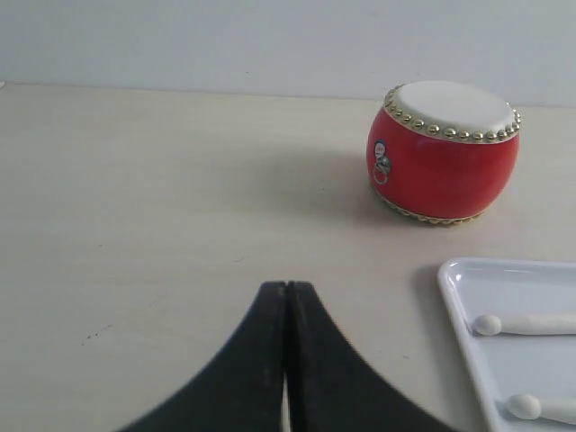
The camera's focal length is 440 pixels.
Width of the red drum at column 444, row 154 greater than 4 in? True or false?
True.
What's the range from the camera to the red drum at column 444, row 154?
0.385 m.
